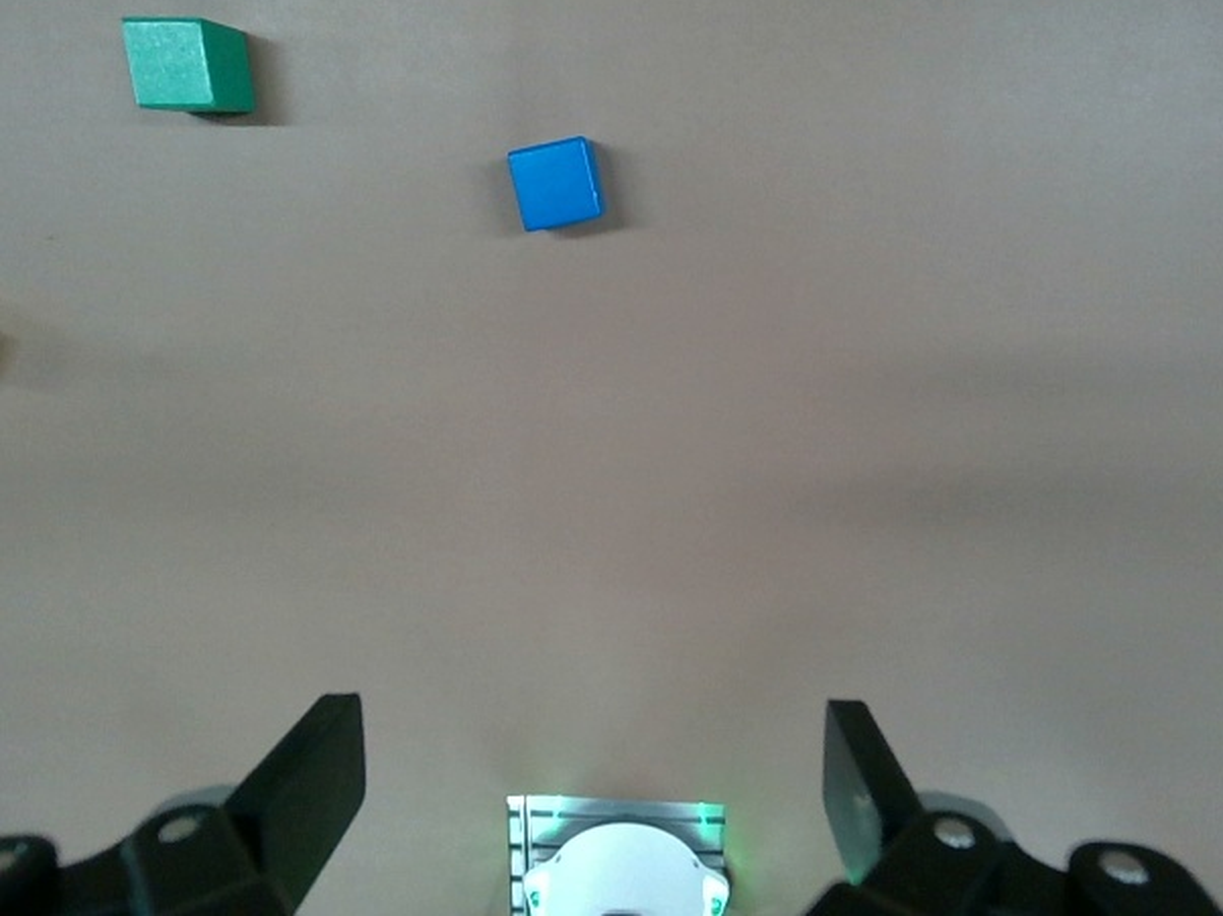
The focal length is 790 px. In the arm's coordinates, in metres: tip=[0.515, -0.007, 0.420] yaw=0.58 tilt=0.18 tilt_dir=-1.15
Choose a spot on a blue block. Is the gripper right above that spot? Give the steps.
Blue block: pixel (557, 179)
Where the gripper would land: (650, 342)
Gap right in the picture ~ -0.055 m
Gap up in the picture ~ 0.113 m
Picture right, in the arm's axes = (cos(yaw), sin(yaw)) = (cos(0.58), sin(0.58)) = (0.836, 0.548)
Picture up, in the arm's axes = (-sin(yaw), cos(yaw)) = (-0.548, 0.836)
Move = gap right * picture right + gap up * picture up = -0.055 * (0.836, 0.548) + 0.113 * (-0.548, 0.836) = (-0.108, 0.064) m
Target = tip + move = (0.515, -0.007) + (-0.108, 0.064) = (0.407, 0.057) m
Distance to move = sqrt((-0.108)**2 + 0.064**2) = 0.126 m
Lined up (within 0.02 m)? 0.126 >= 0.02, so no
